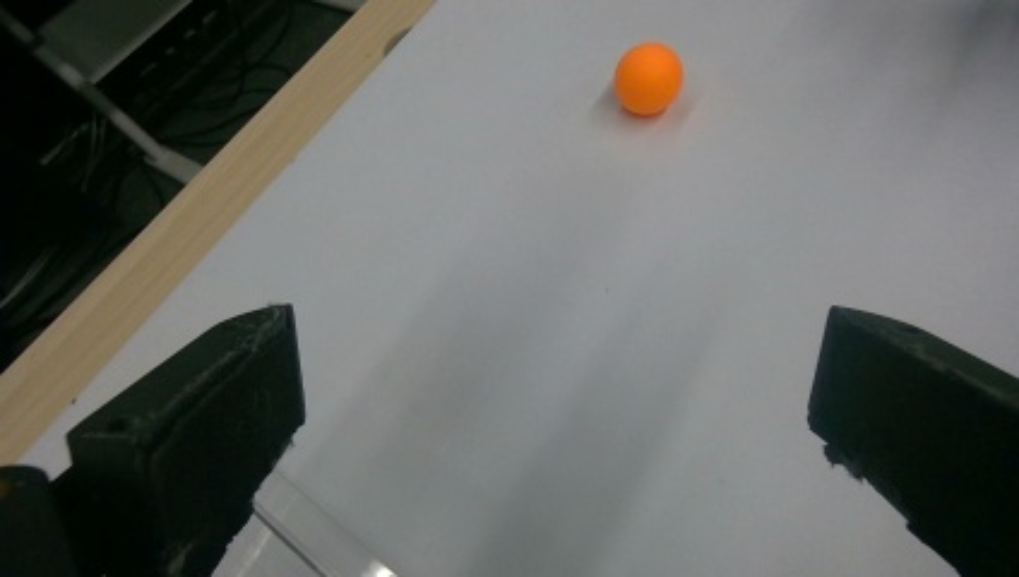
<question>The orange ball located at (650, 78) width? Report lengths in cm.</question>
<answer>4.0 centimetres.</answer>
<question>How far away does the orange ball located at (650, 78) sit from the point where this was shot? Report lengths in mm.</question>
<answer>300 millimetres.</answer>
